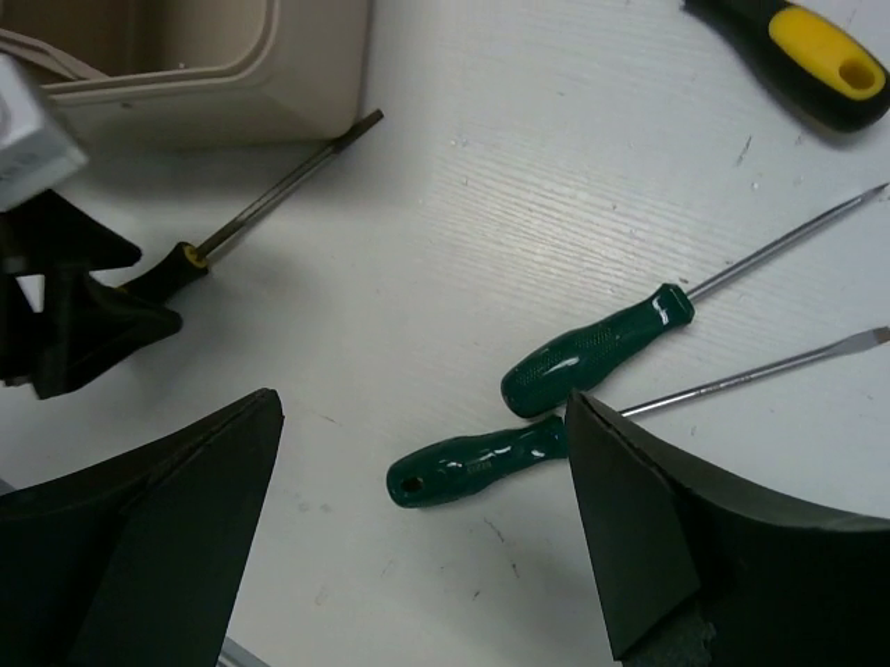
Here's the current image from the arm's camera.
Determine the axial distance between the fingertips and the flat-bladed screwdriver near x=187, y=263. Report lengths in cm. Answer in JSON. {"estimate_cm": 17.1}
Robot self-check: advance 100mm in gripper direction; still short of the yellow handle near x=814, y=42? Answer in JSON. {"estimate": true}
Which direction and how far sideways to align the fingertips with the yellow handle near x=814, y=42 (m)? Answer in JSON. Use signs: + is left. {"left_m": -0.164}
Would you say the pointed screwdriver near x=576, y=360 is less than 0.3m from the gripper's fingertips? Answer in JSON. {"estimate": true}
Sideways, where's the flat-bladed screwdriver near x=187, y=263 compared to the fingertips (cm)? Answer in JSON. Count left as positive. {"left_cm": 15.8}
